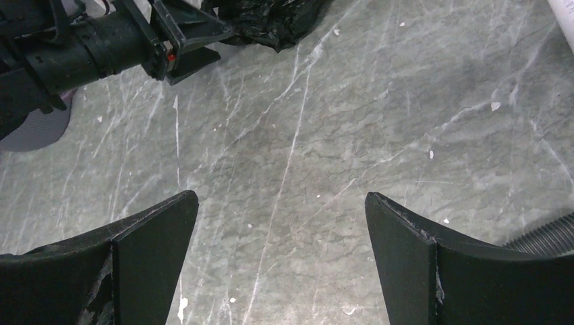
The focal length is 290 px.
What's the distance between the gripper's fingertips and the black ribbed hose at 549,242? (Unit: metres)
0.242 m
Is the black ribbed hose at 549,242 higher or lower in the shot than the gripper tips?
Lower
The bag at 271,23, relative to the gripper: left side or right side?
Left
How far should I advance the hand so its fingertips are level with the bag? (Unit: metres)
0.270 m
